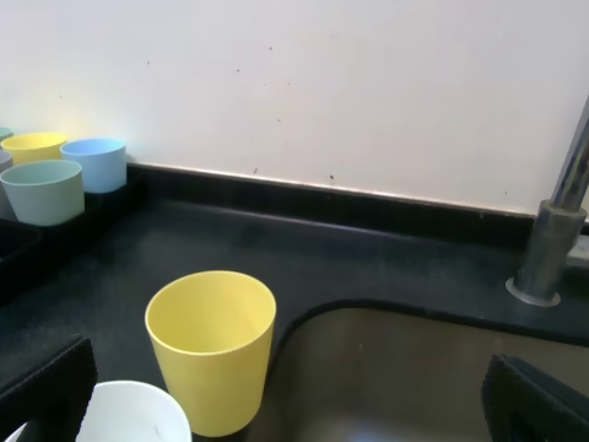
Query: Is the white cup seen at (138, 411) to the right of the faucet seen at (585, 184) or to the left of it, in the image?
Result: left
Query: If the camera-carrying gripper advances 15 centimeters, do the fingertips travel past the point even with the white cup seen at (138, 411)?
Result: Yes
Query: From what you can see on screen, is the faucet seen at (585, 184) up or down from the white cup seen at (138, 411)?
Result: up
